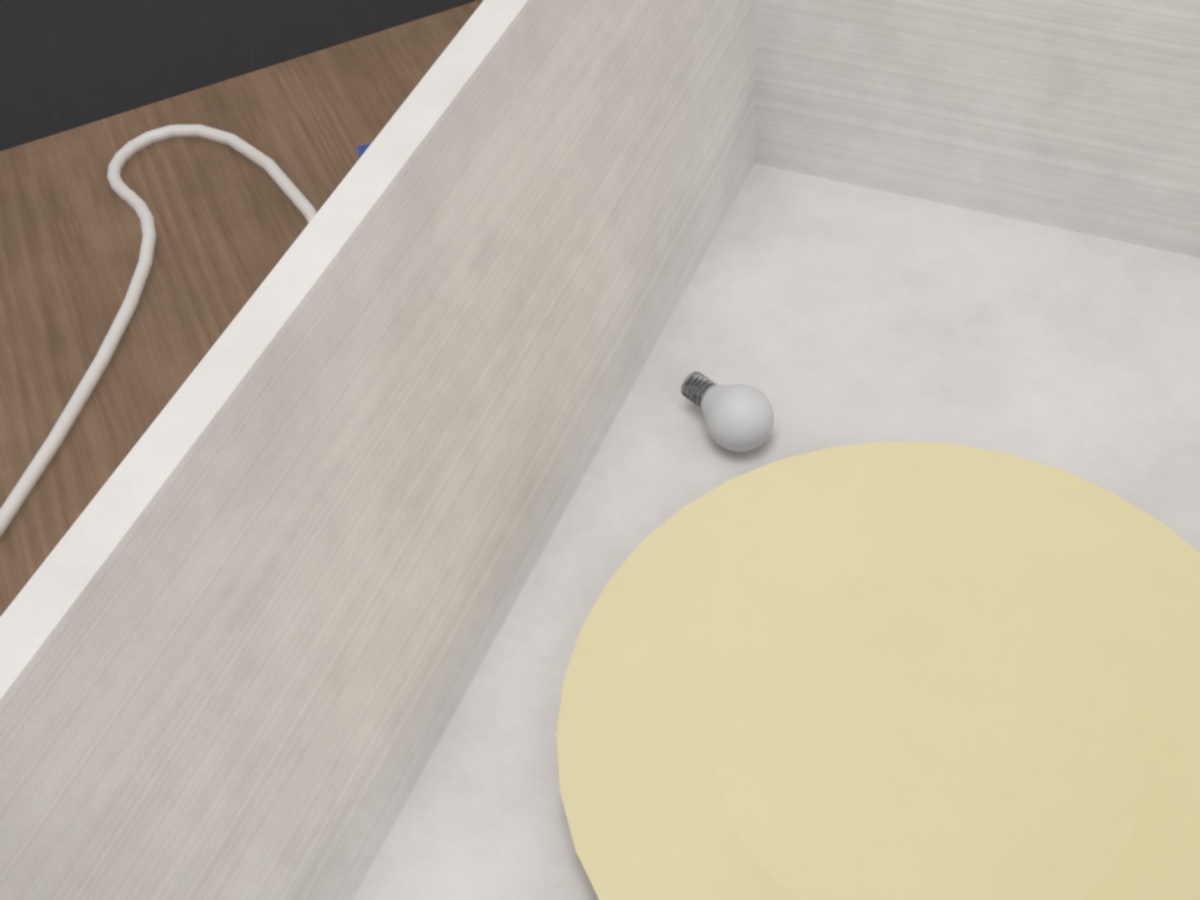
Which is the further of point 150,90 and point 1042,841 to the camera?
point 150,90

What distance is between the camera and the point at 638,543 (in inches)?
23.36

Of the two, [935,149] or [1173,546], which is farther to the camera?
[935,149]

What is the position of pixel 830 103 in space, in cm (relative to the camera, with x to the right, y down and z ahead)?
(10.2, -15.4, 68.8)

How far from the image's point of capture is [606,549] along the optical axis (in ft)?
1.944

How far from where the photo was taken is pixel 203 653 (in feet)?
1.243

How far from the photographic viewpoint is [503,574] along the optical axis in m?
0.560

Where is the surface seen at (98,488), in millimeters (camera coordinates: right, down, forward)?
(-205, 16, 635)

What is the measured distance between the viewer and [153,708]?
14.33 inches

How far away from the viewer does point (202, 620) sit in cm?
37.4

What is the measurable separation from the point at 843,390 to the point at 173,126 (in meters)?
0.371

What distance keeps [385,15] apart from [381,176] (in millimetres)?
576

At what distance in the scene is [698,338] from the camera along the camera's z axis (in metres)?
0.661

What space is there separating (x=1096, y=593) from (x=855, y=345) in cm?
15.4

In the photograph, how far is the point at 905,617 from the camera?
21.98 inches

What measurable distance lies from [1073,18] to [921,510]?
0.674 feet

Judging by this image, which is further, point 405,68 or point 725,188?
point 405,68
